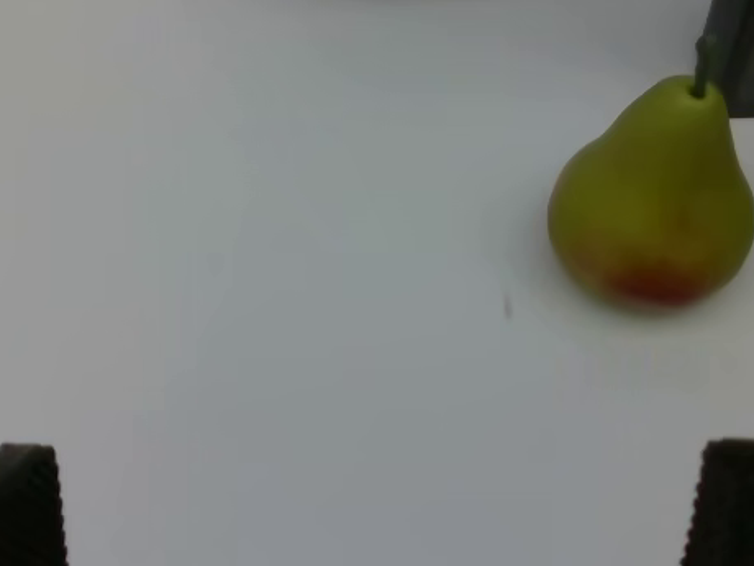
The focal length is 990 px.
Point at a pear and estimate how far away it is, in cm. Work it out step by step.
Pixel: (654, 217)
Opposite edges: (581, 283), (733, 143)
Size in the image = √((733 − 581)² + (283 − 143)²) = 207 px
Actual size ≈ 7.0 cm
Distance = focal length × actual size ÷ size in the image = 990 × 7.0 ÷ 207 = 33.5 cm
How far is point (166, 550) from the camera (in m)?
0.321
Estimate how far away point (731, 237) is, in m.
0.335
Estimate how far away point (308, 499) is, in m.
0.329
